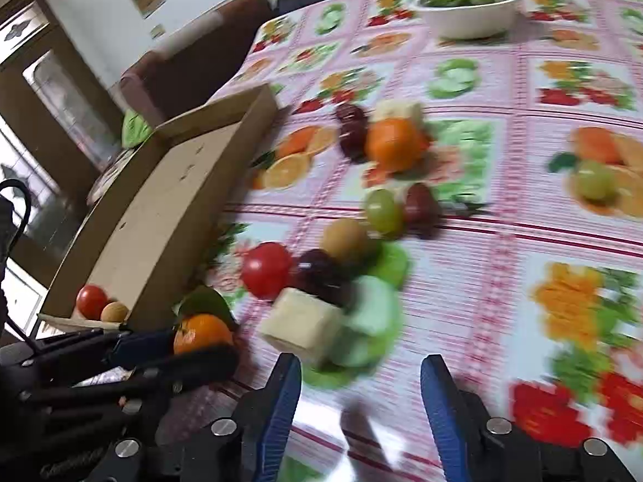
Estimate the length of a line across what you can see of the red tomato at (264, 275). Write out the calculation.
Actual size ≈ 3.0 cm
Endpoints: (260, 298), (271, 241)
Apparent size = √((271 − 260)² + (298 − 241)²) = 58 px
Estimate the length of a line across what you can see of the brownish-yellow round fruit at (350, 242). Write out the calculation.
Actual size ≈ 2.6 cm
Endpoints: (328, 225), (367, 255)
Apparent size = √((367 − 328)² + (255 − 225)²) = 49 px
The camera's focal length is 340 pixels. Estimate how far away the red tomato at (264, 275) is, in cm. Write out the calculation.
Depth = focal length × actual size ÷ apparent size = 340 × 3.0 ÷ 58 = 17.6 cm
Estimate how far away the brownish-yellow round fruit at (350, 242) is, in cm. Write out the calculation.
Depth = focal length × actual size ÷ apparent size = 340 × 2.6 ÷ 49 = 18.0 cm
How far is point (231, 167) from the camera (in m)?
0.27
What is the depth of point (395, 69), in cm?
31.6
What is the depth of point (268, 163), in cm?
28.5
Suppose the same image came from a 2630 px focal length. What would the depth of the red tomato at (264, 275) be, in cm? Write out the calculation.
Depth = focal length × actual size ÷ apparent size = 2630 × 3.0 ÷ 58 = 136.0 cm
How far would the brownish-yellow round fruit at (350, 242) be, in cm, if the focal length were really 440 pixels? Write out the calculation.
Depth = focal length × actual size ÷ apparent size = 440 × 2.6 ÷ 49 = 23.3 cm
